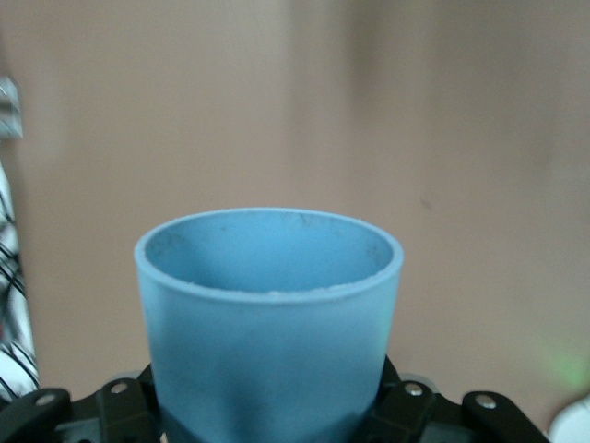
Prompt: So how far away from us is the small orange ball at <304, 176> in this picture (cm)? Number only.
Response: small orange ball not visible

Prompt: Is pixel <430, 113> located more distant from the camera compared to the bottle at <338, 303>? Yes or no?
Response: can't see any bottle

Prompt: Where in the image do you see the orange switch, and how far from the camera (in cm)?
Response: not in frame

